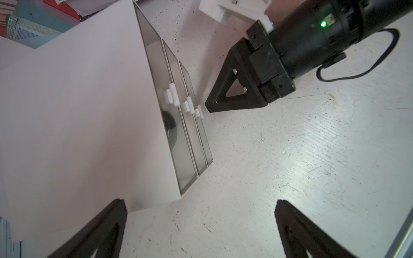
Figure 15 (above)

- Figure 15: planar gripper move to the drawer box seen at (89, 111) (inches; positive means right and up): -4.1, 1.6
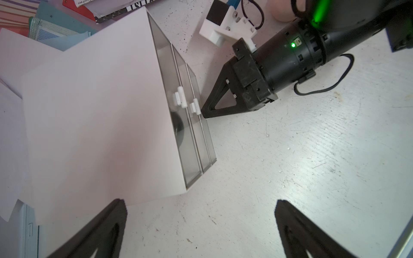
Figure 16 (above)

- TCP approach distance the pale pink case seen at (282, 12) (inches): 8.7
